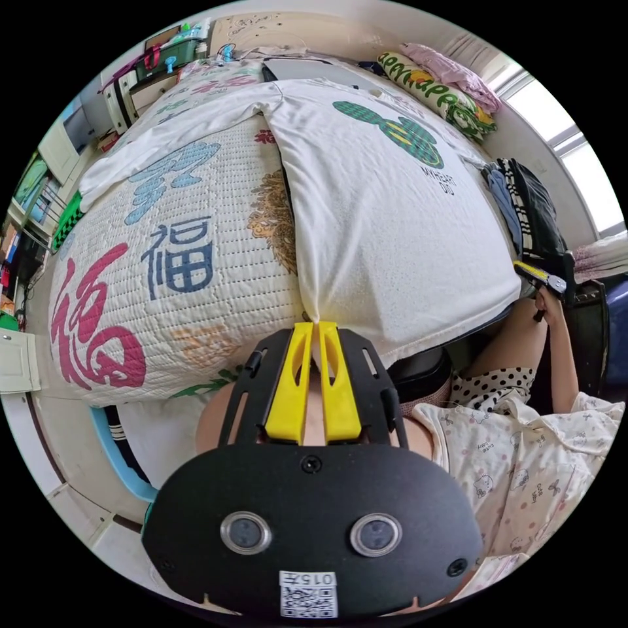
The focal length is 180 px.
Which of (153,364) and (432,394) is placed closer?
(153,364)

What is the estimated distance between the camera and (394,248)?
0.29m

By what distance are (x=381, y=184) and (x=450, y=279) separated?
248 mm

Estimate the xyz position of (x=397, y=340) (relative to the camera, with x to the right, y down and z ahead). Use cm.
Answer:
(13.2, 3.2, 28.1)

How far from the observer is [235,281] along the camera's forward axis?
9.44 inches

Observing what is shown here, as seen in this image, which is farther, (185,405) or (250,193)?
(185,405)

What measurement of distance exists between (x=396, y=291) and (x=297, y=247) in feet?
0.56

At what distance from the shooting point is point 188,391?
1.113 ft

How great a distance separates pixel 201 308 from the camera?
23.0cm

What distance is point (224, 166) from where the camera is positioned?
27.4 cm

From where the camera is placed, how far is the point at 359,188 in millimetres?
295

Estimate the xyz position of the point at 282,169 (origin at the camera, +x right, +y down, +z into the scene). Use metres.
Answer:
(-0.065, -0.295, 0.285)

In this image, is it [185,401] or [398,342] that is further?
[185,401]

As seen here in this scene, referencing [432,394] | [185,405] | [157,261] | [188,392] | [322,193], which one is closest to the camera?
[157,261]

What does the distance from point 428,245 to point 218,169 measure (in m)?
0.46

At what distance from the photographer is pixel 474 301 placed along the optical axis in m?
0.33

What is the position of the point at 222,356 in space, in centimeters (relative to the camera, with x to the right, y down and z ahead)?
(-15.8, 6.0, 28.6)

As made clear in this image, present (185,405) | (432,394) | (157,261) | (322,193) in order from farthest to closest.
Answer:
1. (432,394)
2. (185,405)
3. (322,193)
4. (157,261)

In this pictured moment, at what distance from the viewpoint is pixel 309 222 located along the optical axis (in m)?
0.26

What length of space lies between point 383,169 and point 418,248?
0.22 m

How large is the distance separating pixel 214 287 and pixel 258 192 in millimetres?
198

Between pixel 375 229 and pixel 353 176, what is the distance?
0.429ft

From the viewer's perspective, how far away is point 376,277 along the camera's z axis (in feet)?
0.92
